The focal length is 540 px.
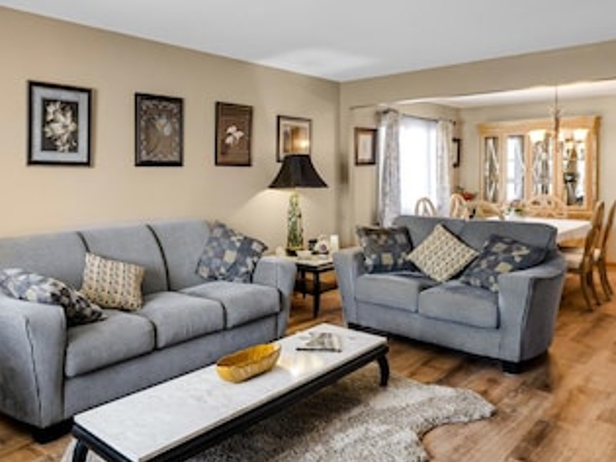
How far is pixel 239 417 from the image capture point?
220cm

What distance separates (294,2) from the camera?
3315 mm

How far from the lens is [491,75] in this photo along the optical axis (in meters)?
5.08

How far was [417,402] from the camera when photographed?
10.3 feet

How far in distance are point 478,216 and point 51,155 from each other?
20.3 ft

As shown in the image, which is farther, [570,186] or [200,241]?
[570,186]

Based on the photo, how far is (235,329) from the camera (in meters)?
3.55

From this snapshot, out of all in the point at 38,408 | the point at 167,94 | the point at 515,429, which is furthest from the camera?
the point at 167,94

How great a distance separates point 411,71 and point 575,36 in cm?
154

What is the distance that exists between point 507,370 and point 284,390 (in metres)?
1.89

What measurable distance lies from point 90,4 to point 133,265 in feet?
5.56

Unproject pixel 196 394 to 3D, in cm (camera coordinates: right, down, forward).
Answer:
(-49, 70, 233)

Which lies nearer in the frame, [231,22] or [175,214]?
[231,22]

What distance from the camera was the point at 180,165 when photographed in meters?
4.37

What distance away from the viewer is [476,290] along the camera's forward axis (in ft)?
13.0

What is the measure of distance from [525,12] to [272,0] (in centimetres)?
170

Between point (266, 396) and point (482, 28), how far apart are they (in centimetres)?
312

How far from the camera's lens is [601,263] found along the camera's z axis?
5980 mm

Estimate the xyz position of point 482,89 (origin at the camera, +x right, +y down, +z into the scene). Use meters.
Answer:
(1.56, -1.33, 5.16)

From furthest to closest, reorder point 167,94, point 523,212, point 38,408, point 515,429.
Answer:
point 523,212 > point 167,94 > point 515,429 > point 38,408

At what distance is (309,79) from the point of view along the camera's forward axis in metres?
5.70

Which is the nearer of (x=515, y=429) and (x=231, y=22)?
(x=515, y=429)

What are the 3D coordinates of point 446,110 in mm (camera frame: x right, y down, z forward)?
(2059, -1871, 8496)
